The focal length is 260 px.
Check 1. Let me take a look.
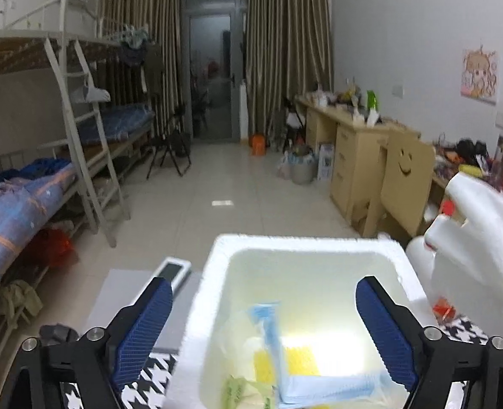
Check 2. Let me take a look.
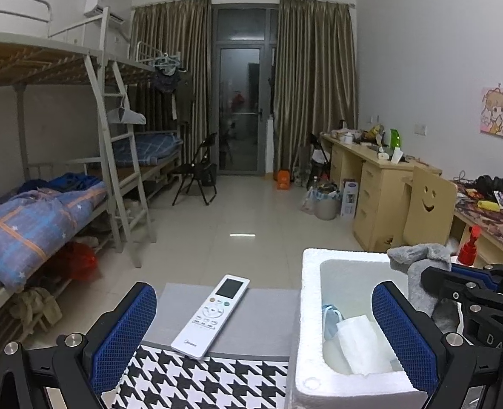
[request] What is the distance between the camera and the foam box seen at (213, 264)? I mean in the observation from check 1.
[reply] Estimated at 0.19 metres.
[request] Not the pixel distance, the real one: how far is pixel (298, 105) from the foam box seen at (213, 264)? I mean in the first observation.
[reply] Approximately 3.17 metres.
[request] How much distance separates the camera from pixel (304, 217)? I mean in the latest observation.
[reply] Somewhere near 2.44 metres.
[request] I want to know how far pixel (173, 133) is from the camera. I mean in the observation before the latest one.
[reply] About 2.72 metres from the camera.
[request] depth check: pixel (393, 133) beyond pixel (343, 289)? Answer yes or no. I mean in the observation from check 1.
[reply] Yes.
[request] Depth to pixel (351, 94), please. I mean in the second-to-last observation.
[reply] Estimated at 2.33 metres.
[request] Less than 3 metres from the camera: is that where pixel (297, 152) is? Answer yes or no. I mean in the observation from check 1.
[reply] Yes.
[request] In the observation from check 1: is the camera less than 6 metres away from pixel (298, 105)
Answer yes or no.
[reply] Yes.
